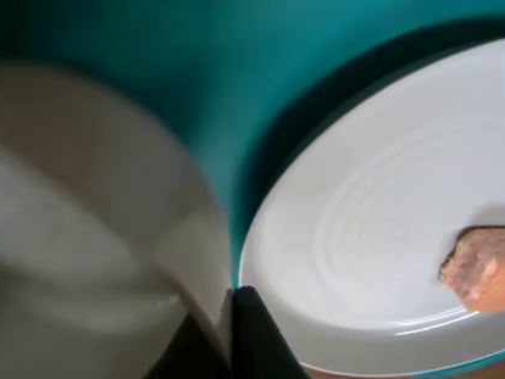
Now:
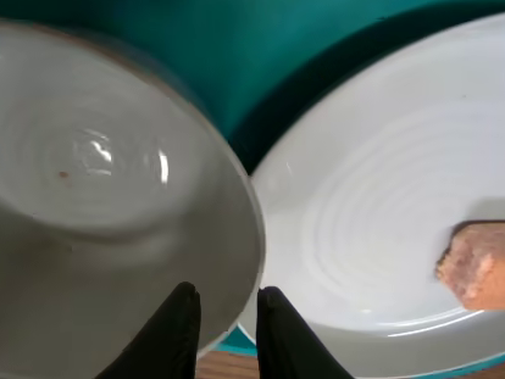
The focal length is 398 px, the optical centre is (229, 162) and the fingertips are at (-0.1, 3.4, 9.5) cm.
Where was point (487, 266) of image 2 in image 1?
[492, 270]
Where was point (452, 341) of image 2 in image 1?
[453, 340]
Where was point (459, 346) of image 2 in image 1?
[459, 345]
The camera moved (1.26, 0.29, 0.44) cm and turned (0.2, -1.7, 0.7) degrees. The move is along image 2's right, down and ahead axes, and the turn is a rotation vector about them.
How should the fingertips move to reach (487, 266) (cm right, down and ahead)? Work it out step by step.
Match in image 1: (492, 270)
Lens distortion: small
Without the rotation = (492, 270) rotated by (-0.2, 1.7, -0.7) degrees = (511, 270)
Disparity in x = 511 - 487 = 24 px
Pixels from centre = 511 - 229 = 282 px
Depth = (focal length * move right - pixels from centre * move ahead) / disparity = (398 * 1.26 - 282 * 0.44) / 24 = (501.48 - 124.08) / 24 = 377.4 / 24 = 15.7 cm
Right of the camera ~ 10.3 cm
Down from the camera ~ 4.2 cm
From the fingertips = (right, down, depth) - fingertips = (10.3, 4.2, 15.7) - (-0.1, 3.4, 9.5) = (10.4, 0.8, 6.2) cm
Between the fingers? no
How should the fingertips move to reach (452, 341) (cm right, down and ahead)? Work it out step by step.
Match in image 1: (453, 340)
Lens distortion: small
Without the rotation = (453, 340) rotated by (-0.2, 1.7, -0.7) degrees = (471, 342)
Disparity in x = 471 - 452 = 19 px
Pixels from centre = 471 - 229 = 242 px
Depth = (focal length * move right - pixels from centre * move ahead) / disparity = (398 * 1.26 - 242 * 0.44) / 19 = (501.48 - 106.48) / 19 = 395 / 19 = 20.8 cm
Right of the camera ~ 11.8 cm
Down from the camera ~ 9.5 cm
From the fingertips = (right, down, depth) - fingertips = (11.8, 9.5, 20.8) - (-0.1, 3.4, 9.5) = (11.9, 6.1, 11.3) cm
Between the fingers? no
